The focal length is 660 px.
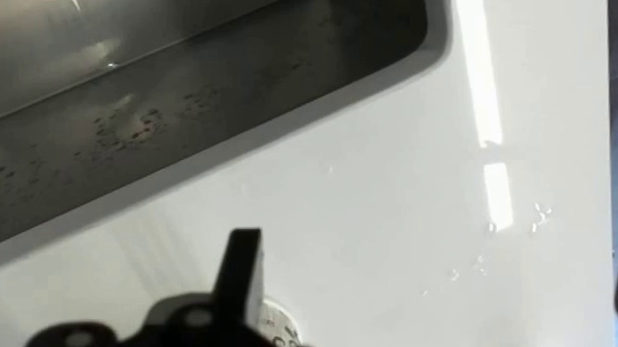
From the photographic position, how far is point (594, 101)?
35.2cm

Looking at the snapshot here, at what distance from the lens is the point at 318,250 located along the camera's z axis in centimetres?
32.6

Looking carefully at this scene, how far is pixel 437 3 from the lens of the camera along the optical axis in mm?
297

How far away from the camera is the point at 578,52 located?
1.093ft

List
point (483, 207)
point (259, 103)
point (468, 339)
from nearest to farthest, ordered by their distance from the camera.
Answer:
point (259, 103)
point (483, 207)
point (468, 339)

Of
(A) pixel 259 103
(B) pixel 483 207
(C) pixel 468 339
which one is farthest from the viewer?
(C) pixel 468 339

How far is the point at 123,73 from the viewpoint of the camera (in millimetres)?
410

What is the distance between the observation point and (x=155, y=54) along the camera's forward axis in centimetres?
42.1

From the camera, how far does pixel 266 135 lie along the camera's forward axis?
0.966 feet

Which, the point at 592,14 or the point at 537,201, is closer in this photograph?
the point at 592,14

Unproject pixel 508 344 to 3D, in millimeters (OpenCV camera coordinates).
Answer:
(128, 110, 422)

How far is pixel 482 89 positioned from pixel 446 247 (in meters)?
0.091

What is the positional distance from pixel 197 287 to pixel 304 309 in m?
0.062

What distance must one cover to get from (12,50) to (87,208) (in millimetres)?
161

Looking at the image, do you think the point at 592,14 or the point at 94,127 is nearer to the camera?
the point at 592,14

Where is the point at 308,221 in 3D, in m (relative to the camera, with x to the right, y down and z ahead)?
(0.000, 0.023, 0.315)

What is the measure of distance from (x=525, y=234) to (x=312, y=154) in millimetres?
153

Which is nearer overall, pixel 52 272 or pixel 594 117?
pixel 52 272

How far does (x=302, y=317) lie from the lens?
343mm

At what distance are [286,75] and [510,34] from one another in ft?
0.365

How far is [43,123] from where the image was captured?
1.260 ft

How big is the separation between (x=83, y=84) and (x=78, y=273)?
170mm

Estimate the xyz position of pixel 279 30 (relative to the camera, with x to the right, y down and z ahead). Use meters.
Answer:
(-0.018, -0.086, 0.400)
